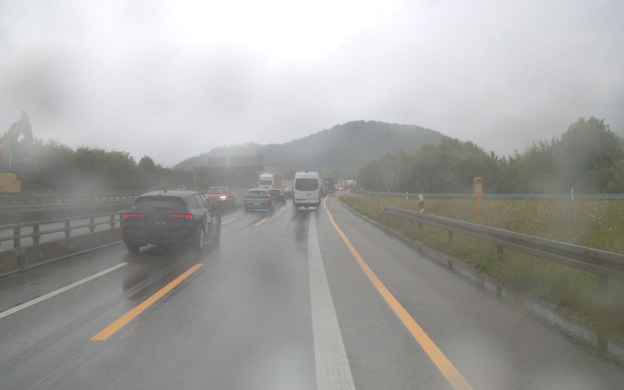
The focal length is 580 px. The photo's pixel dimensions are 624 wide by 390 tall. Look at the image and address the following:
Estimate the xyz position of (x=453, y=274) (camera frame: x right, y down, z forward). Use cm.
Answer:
(257, 138, 1057)

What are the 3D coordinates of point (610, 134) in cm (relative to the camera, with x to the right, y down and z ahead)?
(2721, -522, 5255)

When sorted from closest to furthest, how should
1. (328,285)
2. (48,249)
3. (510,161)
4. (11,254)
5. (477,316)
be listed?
(477,316) → (328,285) → (11,254) → (48,249) → (510,161)

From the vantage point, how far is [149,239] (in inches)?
495

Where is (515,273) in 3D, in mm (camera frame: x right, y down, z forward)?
(3327, 1214, 9447)

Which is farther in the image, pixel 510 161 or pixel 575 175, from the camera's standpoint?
pixel 510 161

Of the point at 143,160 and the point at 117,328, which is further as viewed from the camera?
the point at 143,160

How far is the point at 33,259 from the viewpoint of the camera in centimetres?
1131

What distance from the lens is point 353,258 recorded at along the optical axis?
509 inches

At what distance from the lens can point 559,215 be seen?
21.6 metres

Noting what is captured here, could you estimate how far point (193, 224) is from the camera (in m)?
12.9

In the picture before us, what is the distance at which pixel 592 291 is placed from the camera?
27.0 ft

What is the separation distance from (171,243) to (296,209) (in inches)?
1053

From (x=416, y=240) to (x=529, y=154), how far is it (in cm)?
4548

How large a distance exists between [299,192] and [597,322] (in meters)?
32.7

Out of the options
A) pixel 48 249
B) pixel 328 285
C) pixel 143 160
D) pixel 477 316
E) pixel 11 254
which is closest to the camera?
pixel 477 316

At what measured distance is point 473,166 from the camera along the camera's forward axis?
7296 cm

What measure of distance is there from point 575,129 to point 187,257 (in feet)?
165

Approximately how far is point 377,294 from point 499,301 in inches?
66.6

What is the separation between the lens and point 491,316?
712 cm

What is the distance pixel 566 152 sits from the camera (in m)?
53.8

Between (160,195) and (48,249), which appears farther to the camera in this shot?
(160,195)

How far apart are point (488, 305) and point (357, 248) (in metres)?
7.61
